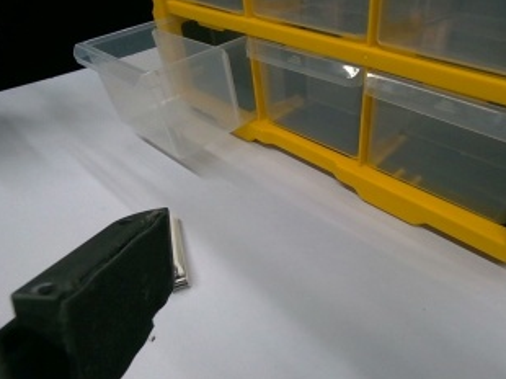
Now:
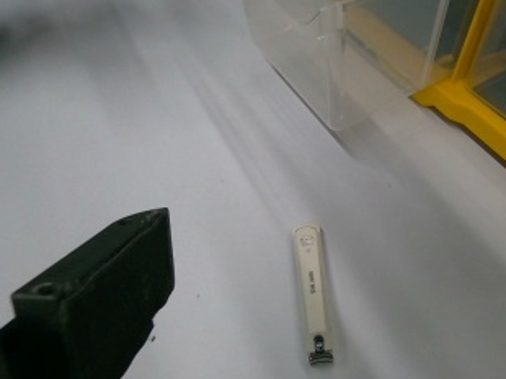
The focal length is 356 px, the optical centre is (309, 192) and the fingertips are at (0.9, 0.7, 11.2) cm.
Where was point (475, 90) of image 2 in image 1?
[275, 122]
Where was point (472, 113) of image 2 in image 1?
[276, 135]
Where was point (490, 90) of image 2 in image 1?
[284, 121]
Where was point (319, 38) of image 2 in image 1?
[162, 102]
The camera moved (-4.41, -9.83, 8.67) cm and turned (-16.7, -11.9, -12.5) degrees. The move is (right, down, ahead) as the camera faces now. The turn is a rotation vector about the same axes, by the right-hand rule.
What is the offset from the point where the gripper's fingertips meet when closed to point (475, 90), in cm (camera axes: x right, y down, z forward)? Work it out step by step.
Same point in image 1: (275, 122)
Lens distortion: small
Without the rotation = (275, 122) rotated by (16.7, 11.9, 12.5) degrees = (380, 6)
Shift in x = 380 - 475 = -95 px
Pixels from centre = 380 - 309 = 71 px
Depth = (focal length * move right - pixels from centre * move ahead) / shift = (356 * (-4.41) - 71 * 8.67) / (-95) = (-1569.96 - 615.57) / (-95) = -2185.53 / (-95) = 23.0 cm
Right of the camera ~ 10.9 cm
Down from the camera ~ -6.7 cm
From the fingertips = (right, down, depth) - fingertips = (10.9, -6.7, 23.0) - (0.9, 0.7, 11.2) = (10.0, -7.4, 11.8) cm
Between the fingers? no
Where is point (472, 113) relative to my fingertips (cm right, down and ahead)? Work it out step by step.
Same point in image 1: (276, 135)
Lens distortion: small
Without the rotation = (276, 135) rotated by (16.7, 11.9, 12.5) degrees = (377, 22)
Shift in x = 377 - 472 = -95 px
Pixels from centre = 377 - 309 = 68 px
Depth = (focal length * move right - pixels from centre * move ahead) / shift = (356 * (-4.41) - 68 * 8.67) / (-95) = (-1569.96 - 589.56) / (-95) = -2159.52 / (-95) = 22.7 cm
Right of the camera = (x - centre x) * depth / focal length = (472 - 309) * 22.7 / 356 = 10.4 cm
Down from the camera = (y - centre y) * depth / focal length = (113 - 192) * 22.7 / 356 = -5.0 cm
From the fingertips = (right, down, depth) - fingertips = (10.4, -5.0, 22.7) - (0.9, 0.7, 11.2) = (9.5, -5.7, 11.5) cm
Between the fingers? no
